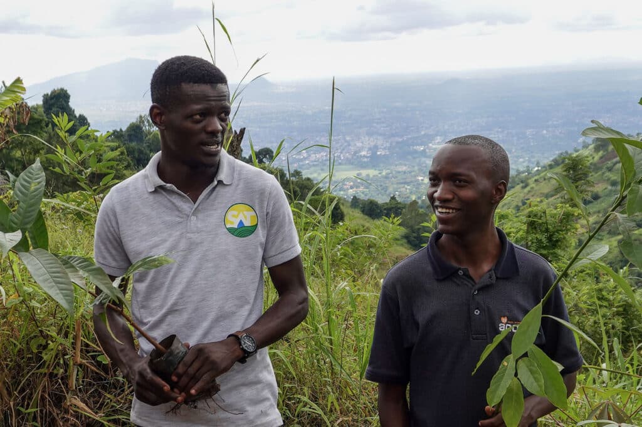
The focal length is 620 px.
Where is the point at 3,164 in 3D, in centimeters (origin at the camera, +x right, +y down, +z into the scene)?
(-368, -57, 713)

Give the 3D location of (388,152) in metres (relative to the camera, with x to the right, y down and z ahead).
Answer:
(4.38, -3.97, 39.94)

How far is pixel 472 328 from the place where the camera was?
4.87 ft

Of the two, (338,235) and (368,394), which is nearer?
(368,394)

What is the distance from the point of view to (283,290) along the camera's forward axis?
6.08 ft

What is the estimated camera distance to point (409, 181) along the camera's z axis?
2142 cm

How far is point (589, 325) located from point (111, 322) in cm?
304

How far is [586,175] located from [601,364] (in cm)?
525

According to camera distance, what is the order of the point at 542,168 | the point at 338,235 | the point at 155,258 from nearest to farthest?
the point at 155,258
the point at 338,235
the point at 542,168

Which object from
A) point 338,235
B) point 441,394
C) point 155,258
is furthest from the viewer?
point 338,235

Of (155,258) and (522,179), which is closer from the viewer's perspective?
(155,258)

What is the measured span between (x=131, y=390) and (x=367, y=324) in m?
1.00

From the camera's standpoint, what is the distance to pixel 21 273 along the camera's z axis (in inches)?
113

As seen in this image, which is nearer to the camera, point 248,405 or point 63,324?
point 248,405

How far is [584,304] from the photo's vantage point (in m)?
3.88

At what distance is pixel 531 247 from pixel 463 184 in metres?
3.28

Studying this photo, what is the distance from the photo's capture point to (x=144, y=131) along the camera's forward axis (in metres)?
11.4

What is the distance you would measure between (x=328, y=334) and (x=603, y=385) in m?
1.19

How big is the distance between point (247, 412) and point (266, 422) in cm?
6

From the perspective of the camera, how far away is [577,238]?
16.5 feet

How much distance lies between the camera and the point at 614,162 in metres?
15.9

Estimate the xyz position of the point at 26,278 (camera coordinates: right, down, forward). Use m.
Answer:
(-1.32, 0.29, 2.76)

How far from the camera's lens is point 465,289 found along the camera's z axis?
60.4 inches
